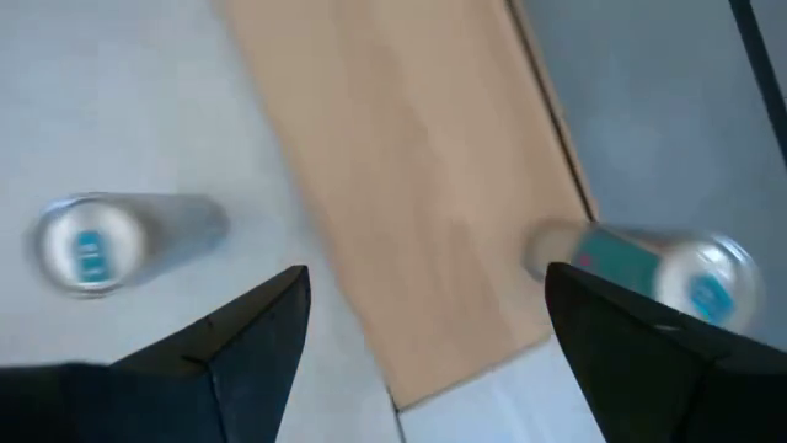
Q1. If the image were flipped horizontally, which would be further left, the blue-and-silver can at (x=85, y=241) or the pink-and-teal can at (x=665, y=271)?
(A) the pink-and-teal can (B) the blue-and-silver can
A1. A

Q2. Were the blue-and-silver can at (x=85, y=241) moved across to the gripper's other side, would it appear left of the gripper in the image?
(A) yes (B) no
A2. B

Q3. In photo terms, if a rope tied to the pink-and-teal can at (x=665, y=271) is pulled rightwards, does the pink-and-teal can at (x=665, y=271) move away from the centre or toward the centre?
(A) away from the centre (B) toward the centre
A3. A

